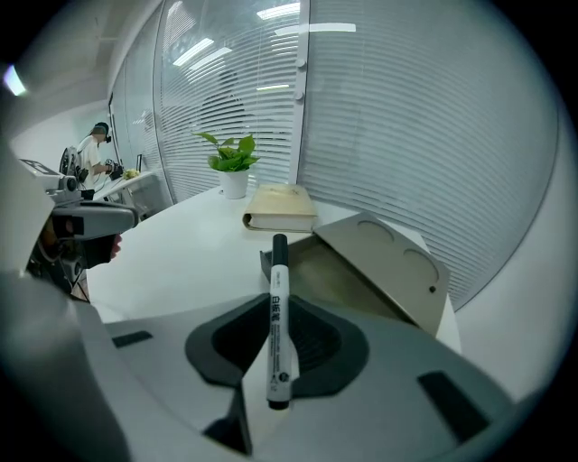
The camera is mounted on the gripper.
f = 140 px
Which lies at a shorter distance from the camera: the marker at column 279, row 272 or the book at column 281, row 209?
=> marker
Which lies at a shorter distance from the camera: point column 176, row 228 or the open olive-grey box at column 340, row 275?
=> open olive-grey box at column 340, row 275
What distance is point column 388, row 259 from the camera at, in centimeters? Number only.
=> 18.7
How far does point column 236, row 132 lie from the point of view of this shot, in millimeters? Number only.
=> 458
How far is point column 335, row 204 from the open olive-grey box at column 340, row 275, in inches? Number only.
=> 12.3
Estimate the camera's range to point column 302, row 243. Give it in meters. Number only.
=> 0.237
